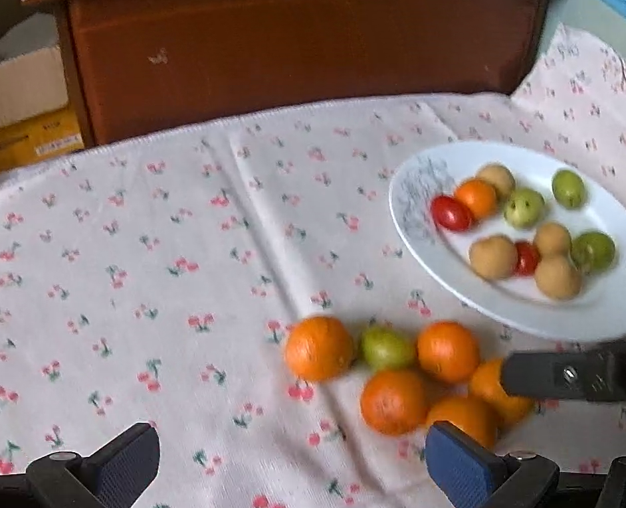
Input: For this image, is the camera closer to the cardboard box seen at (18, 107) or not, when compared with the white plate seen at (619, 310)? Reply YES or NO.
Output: NO
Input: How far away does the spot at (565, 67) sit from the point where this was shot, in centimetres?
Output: 43.4
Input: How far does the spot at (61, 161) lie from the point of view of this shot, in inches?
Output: 14.2
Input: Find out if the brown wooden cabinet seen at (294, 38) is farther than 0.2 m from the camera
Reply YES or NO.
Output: YES
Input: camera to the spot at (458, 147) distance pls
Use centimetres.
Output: 38.6
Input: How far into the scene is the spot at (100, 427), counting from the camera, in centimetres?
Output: 21.3
